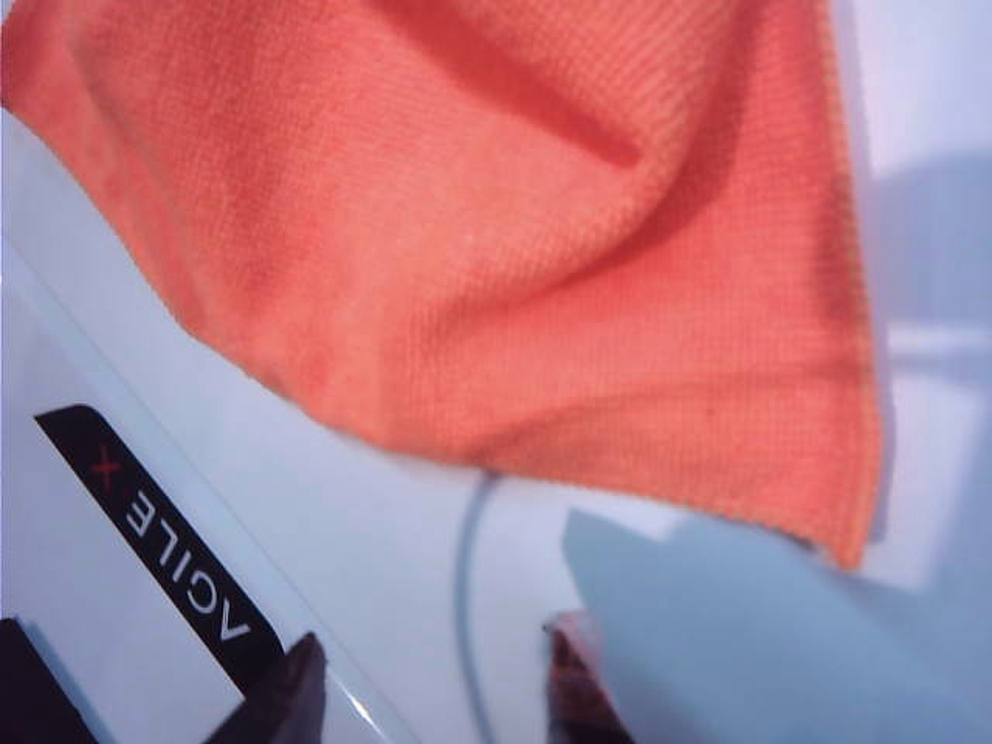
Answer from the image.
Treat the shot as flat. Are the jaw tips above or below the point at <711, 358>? below
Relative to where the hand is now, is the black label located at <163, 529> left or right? left
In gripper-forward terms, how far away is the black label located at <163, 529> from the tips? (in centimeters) 9.9 centimeters
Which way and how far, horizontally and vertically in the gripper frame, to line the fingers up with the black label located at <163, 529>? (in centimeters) 10.0 centimeters to the left, then 7.7 centimeters down
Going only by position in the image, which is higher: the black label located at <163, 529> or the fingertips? the black label located at <163, 529>
